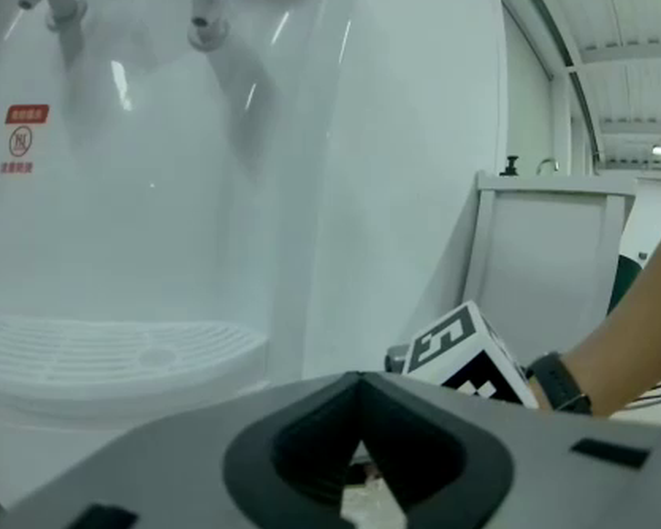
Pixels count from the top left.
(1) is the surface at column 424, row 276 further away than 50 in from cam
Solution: no
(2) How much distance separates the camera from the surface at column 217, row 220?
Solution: The depth is 0.15 m.
